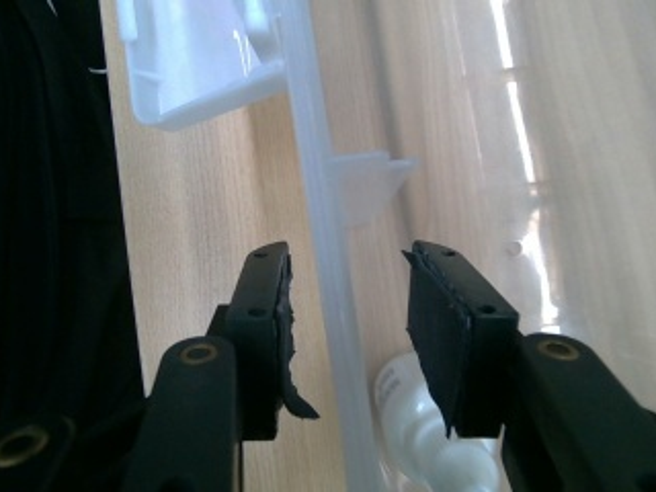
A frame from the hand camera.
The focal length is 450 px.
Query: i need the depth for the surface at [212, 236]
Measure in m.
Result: 0.183
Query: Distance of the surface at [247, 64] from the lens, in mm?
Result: 102
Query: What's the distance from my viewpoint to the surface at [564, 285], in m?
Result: 0.181
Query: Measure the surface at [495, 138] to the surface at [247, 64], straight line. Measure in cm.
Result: 11.9
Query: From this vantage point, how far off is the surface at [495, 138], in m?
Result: 0.184
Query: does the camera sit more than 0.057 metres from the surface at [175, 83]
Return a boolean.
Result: True
